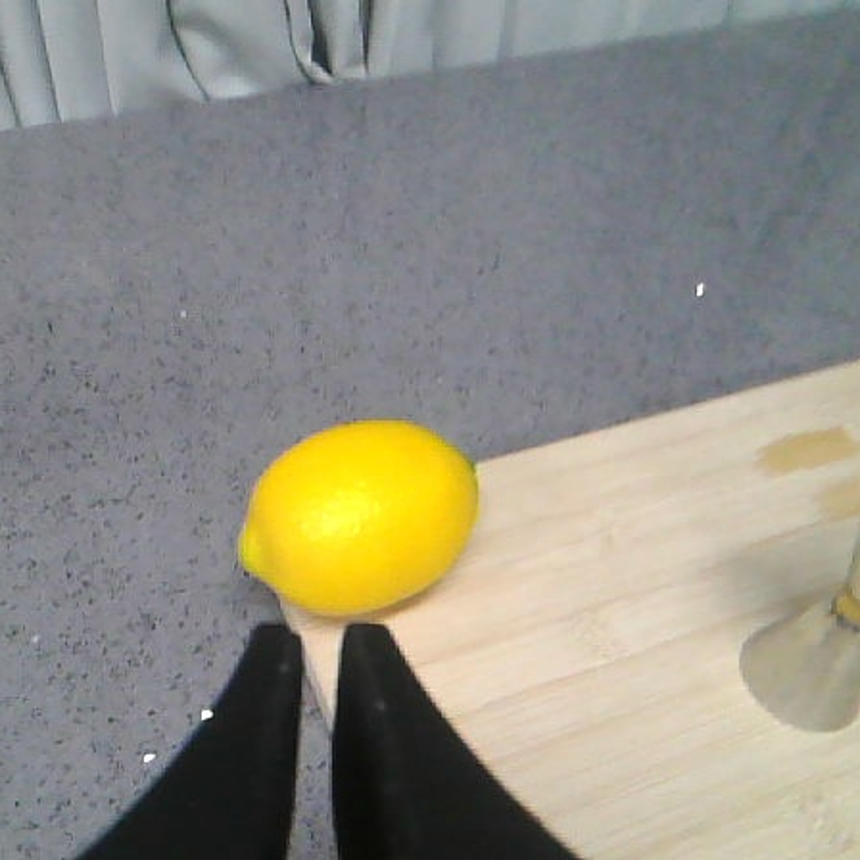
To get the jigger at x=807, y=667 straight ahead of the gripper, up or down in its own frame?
Move down.

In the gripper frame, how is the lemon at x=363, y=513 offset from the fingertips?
Go 1.6 cm to the right, 6.4 cm down and 18.0 cm forward.

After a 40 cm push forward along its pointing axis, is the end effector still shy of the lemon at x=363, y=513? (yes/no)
no

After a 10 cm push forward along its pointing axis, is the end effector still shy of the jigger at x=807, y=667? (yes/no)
yes

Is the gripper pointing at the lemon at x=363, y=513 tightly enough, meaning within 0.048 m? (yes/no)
no

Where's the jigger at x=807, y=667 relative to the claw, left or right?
I'd say right.

